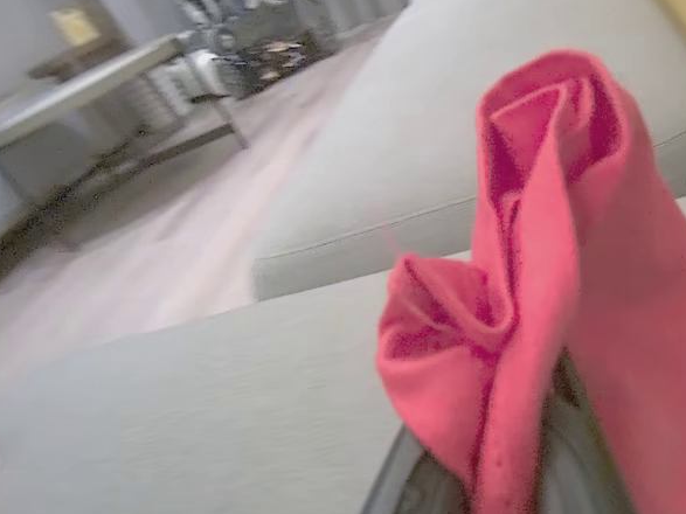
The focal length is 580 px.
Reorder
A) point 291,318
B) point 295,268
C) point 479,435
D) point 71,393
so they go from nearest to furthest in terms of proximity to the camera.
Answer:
point 479,435 → point 291,318 → point 71,393 → point 295,268

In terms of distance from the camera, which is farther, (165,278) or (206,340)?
(165,278)

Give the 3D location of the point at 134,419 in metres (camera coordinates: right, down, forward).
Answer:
(-0.138, 0.112, 0.438)

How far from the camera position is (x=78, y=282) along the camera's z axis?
2057mm

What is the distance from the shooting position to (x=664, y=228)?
4.04 inches

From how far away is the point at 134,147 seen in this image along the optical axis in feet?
10.61

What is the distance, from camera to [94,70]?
8.847 feet

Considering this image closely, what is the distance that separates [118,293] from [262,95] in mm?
1677

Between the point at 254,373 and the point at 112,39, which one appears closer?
the point at 254,373

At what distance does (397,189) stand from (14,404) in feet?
1.30

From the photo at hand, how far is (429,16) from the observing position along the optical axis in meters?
1.14

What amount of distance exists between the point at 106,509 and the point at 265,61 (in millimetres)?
3174

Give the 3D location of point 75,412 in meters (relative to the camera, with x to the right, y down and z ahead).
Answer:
(-0.199, 0.120, 0.500)

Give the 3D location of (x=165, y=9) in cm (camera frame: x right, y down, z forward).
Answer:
(-102.3, -147.5, 385.1)

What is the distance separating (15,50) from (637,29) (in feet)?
10.39

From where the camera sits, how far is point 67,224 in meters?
2.76

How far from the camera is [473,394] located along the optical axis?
8.0cm

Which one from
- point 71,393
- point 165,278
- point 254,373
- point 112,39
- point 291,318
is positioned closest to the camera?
point 254,373

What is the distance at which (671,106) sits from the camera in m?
0.50

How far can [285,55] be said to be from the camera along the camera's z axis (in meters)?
3.28

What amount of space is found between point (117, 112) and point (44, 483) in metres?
3.00

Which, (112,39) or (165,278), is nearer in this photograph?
(165,278)

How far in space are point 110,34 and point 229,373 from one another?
10.440 ft
